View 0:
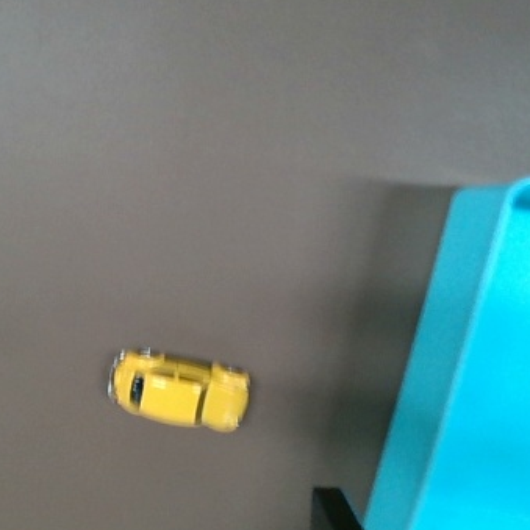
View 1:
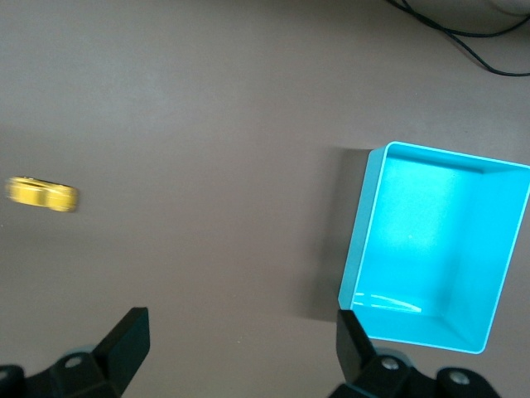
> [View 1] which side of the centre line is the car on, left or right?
left
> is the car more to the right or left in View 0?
left
